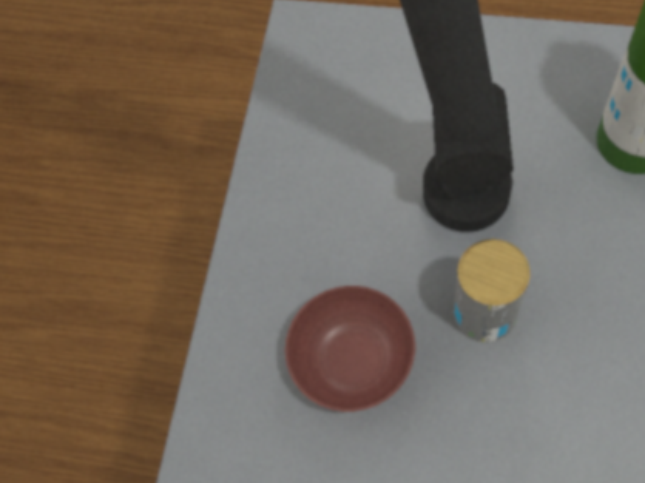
Input: I'm checking: the can at (489, 289) further than 540 millimetres from the camera?
Output: yes
Input: How far is the spot at (630, 13) to the can at (489, 289)? Give it in mm. Digits only.
Output: 1537
Input: Give me the range from the camera to the spot at (432, 216). Give it in mm. Digits only.
Output: 887
Input: What distance separates the bowl at (349, 347) from the spot at (432, 216)? Give it in mm. Digits only.
Output: 173
Input: Can you tell how far the bowl at (349, 347) is from the camera? Give it in mm. Digits only.
Output: 841
Input: Estimate, in the real 3D scene, the distance from the spot at (614, 426) to the spot at (477, 45). Give it in mm. Digits only.
Output: 402
